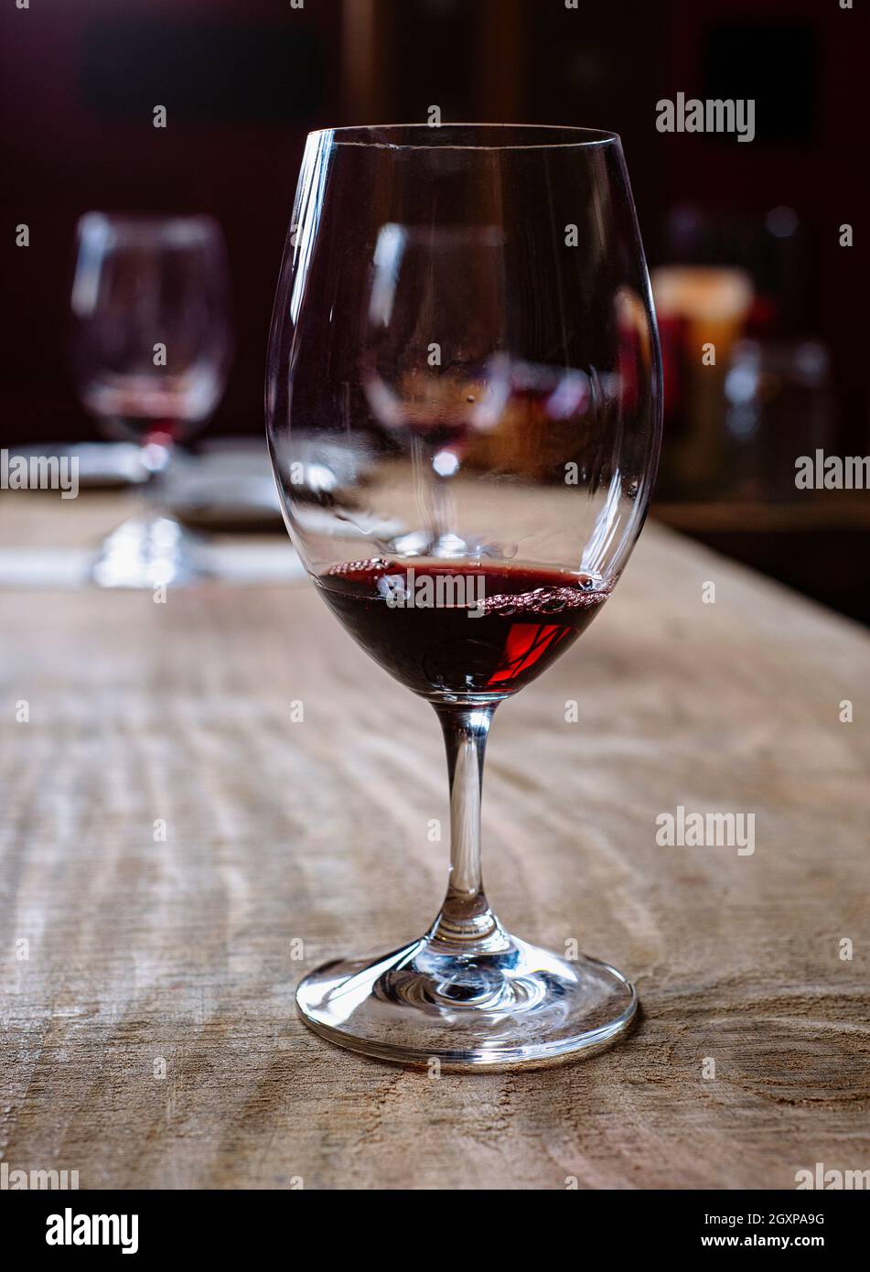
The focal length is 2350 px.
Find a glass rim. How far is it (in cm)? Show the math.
Location: (440, 130)
Endpoints: (308, 135), (618, 137)
Size in the image = √((618 - 308)² + (137 - 135)²) = 310 px
Actual size ≈ 6.3 cm
Depth = focal length × actual size / size in the image = 2350 × 6.3 / 310 = 47.8 cm
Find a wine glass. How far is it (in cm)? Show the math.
Location: (463, 500)
Endpoints: (463, 124), (469, 1066)
Size in the image = √((469 - 463)² + (1066 - 124)²) = 942 px
Actual size ≈ 19.3 cm
Depth = focal length × actual size / size in the image = 2350 × 19.3 / 942 = 48.1 cm
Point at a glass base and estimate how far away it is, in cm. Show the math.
Location: (469, 1005)
Endpoints: (296, 1003), (635, 1007)
Size in the image = √((635 - 296)² + (1007 - 1003)²) = 339 px
Actual size ≈ 7.0 cm
Depth = focal length × actual size / size in the image = 2350 × 7.0 / 339 = 48.5 cm
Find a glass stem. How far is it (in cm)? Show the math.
Location: (465, 838)
Endpoints: (465, 708), (467, 953)
Size in the image = √((467 - 465)² + (953 - 708)²) = 245 px
Actual size ≈ 5.2 cm
Depth = focal length × actual size / size in the image = 2350 × 5.2 / 245 = 49.9 cm
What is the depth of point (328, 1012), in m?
0.48
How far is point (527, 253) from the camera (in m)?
0.47
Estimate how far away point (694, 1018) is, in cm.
48.8
